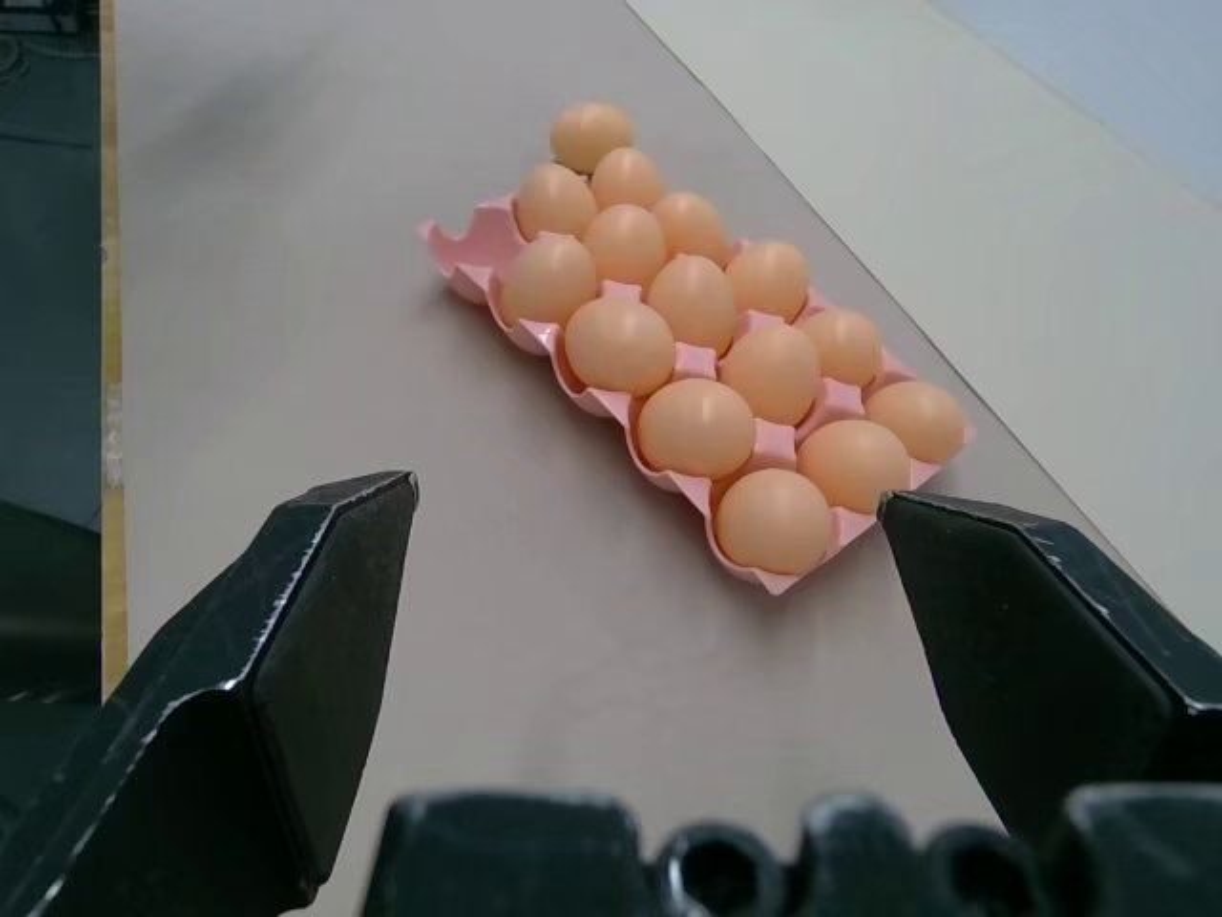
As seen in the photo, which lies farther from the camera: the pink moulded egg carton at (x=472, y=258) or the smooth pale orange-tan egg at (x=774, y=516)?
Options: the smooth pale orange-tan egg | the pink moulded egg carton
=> the pink moulded egg carton
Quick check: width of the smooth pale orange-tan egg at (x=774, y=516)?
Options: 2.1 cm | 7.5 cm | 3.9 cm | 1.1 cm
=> 3.9 cm
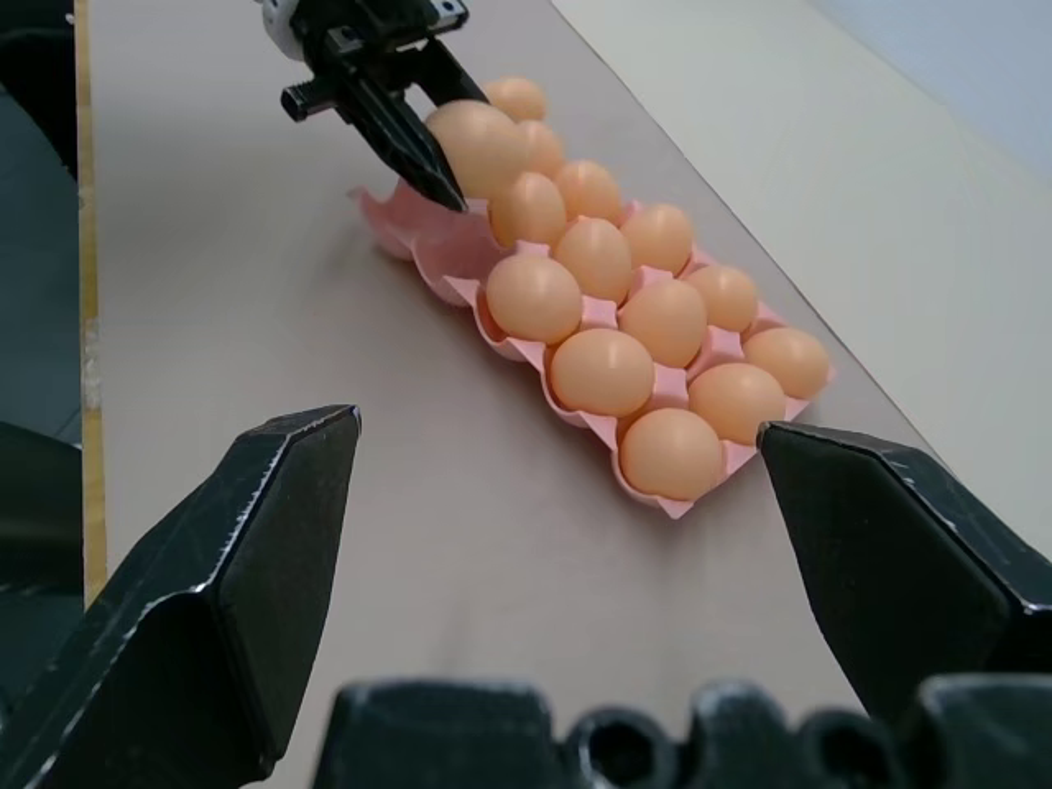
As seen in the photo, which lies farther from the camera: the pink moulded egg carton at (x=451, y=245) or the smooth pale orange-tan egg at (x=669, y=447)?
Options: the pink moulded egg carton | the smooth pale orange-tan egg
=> the pink moulded egg carton
